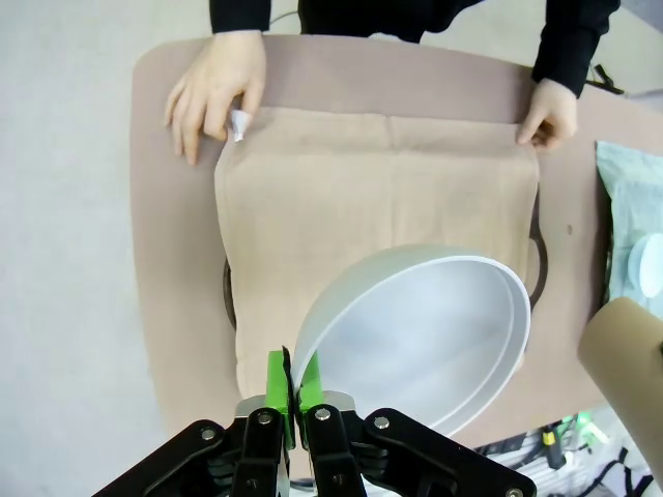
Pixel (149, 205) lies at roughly 40.5 centimetres from the camera.
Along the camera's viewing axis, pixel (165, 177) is 40.3 centimetres out.
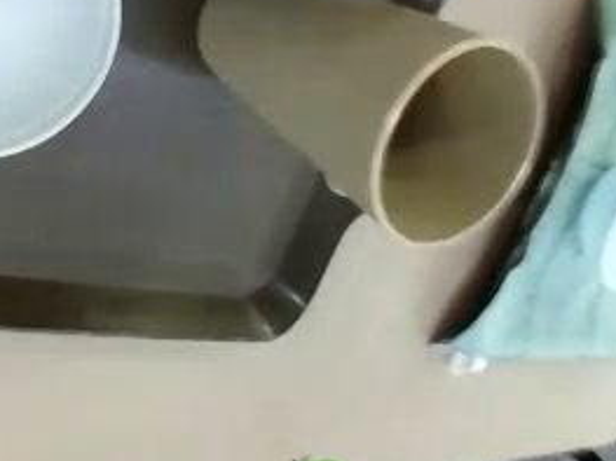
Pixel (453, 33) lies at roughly 31.0 centimetres from the camera.
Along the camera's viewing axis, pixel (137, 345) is 51.3 centimetres out.
